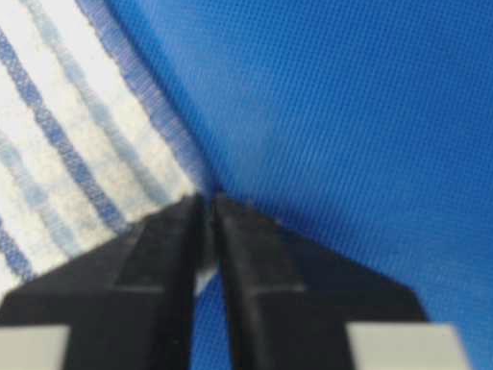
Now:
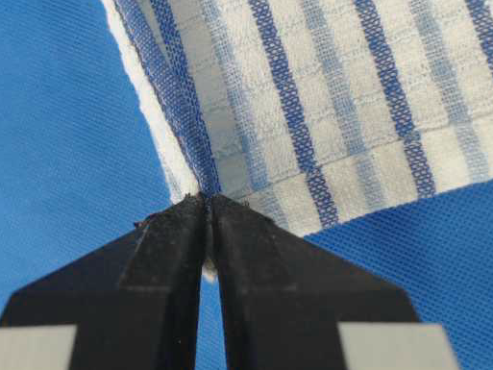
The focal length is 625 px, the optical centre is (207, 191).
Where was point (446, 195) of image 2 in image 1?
out of view
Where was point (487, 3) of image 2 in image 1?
out of view
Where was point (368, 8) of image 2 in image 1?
out of view
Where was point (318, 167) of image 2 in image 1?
out of view
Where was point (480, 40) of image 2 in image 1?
out of view
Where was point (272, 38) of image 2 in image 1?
out of view
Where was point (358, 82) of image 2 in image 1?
out of view
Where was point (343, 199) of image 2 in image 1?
out of view
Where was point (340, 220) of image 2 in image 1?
out of view
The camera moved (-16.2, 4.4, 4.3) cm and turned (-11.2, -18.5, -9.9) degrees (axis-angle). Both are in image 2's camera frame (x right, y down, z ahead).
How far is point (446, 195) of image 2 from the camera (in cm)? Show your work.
Match in image 1: out of view, so can't triangulate
Estimated depth: about 18.1 cm
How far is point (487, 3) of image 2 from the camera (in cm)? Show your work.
Match in image 1: out of view, so can't triangulate
Estimated depth: about 17.6 cm
